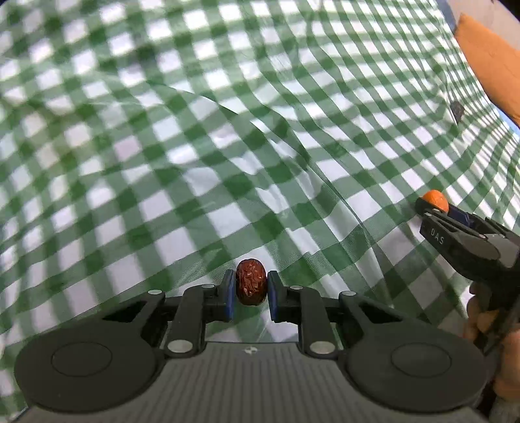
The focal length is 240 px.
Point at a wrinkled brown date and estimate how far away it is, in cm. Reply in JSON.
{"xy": [252, 279], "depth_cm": 13.4}
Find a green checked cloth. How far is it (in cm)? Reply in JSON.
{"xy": [174, 141], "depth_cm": 30.2}
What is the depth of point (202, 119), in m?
0.311
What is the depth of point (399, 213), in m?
0.241
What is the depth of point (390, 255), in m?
0.213
